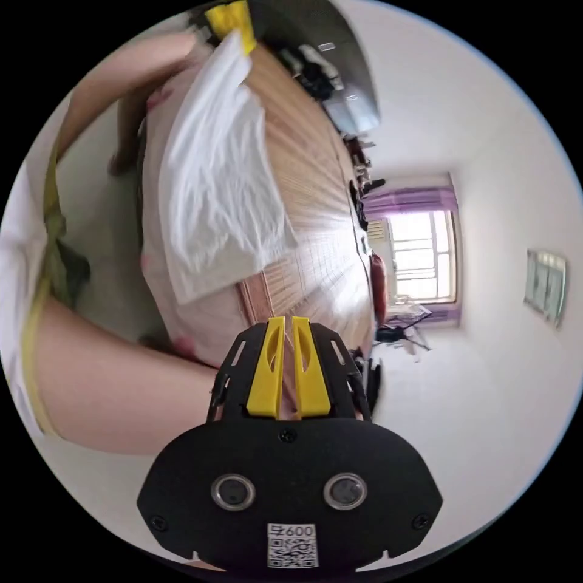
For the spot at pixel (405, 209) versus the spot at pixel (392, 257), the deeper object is the spot at pixel (392, 257).
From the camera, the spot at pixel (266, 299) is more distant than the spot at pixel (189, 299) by four inches.
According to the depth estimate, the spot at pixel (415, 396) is ninety-three inches from the camera.
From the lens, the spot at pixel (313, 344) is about four inches away.
